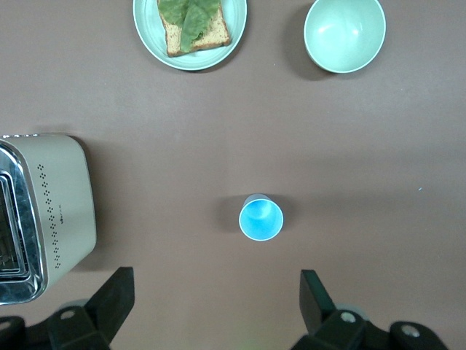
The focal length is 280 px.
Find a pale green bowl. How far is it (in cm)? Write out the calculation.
Position in the image: (344, 29)
Endpoints: (304, 36), (384, 36)
Apparent size = 384 - 304 = 80 px
Real size ≈ 13.1 cm
Depth = focal length * real size / apparent size = 280 * 13.1 / 80 = 45.9 cm
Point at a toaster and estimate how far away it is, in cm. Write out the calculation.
Position in the image: (47, 218)
Endpoints: (48, 135), (48, 287)
Apparent size = 287 - 135 = 152 px
Real size ≈ 24.8 cm
Depth = focal length * real size / apparent size = 280 * 24.8 / 152 = 45.7 cm
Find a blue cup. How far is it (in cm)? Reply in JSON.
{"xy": [261, 216], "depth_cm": 57.6}
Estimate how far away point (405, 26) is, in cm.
51.3
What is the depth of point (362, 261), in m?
0.597
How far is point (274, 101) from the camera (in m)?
0.539
